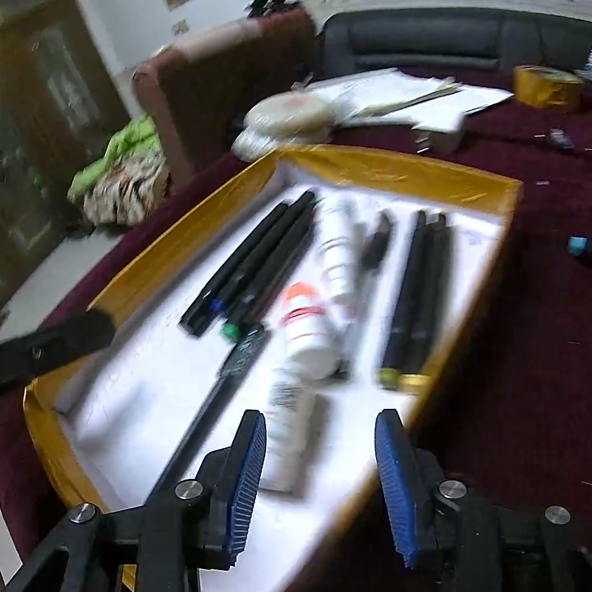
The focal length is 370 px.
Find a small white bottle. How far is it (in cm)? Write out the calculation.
Location: (291, 400)
Edge pixels: (273, 490), (297, 364)
Apparent size = √((297 - 273)² + (490 - 364)²) = 128 px
Physical size ≈ 6.0 cm
Distance = focal length · physical size / apparent size = 370 · 6.0 / 128 = 17.3 cm
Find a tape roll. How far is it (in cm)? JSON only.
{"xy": [538, 87], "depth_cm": 35.1}
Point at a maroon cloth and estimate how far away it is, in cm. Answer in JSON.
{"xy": [565, 322], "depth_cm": 17.8}
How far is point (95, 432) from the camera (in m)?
0.21
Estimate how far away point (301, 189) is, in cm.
32.4
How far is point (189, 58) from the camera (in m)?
0.98
